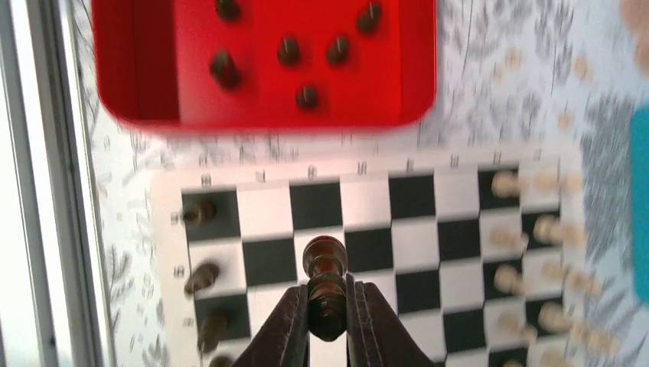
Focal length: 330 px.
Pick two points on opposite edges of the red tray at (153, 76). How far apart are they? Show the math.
True size ≈ 18.6 cm
Edge pixels: (96, 68), (436, 68)
Apparent size = 436 − 96 = 340 px
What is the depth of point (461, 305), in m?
0.262
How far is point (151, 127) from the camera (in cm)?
17.1
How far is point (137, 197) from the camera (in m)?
0.223
